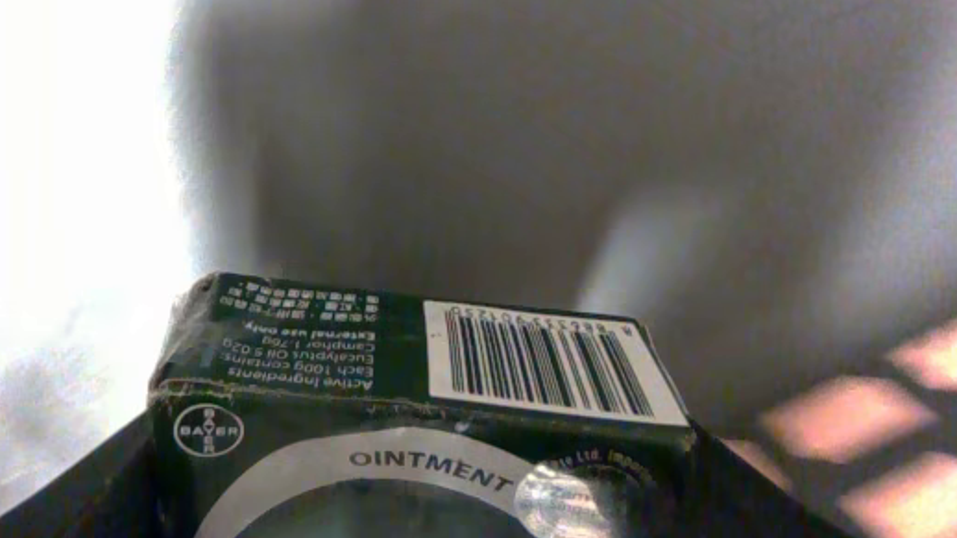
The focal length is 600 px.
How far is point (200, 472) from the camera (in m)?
0.067
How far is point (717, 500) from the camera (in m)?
0.062
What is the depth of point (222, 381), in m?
0.066
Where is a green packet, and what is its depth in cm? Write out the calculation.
Position in the image: (372, 413)
Edge pixels: (148, 406), (682, 406)
Size in pixels = 682 - 148 = 534 px
True size ≈ 6.1 cm
Depth = focal length × true size / size in pixels = 600 × 6.1 / 534 = 6.9 cm
